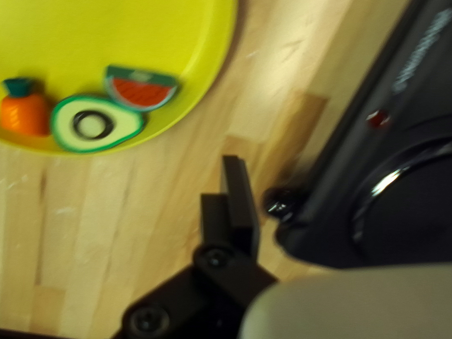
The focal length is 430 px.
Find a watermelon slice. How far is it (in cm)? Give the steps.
Location: (140, 88)
Endpoints: (104, 83), (172, 96)
Apparent size = √((172 - 104)² + (96 - 83)²) = 69 px
Physical size ≈ 5.0 cm
Distance from the camera = focal length × physical size / apparent size = 430 × 5.0 / 69 = 31.2 cm
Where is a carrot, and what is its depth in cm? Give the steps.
Location: (23, 105)
Endpoints: (24, 77), (24, 134)
Apparent size = 134 - 77 = 57 px
Physical size ≈ 4.1 cm
Distance from the camera = focal length × physical size / apparent size = 430 × 4.1 / 57 = 30.9 cm
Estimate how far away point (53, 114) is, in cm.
32.3
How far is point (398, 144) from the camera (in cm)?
30.3
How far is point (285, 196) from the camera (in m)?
0.35
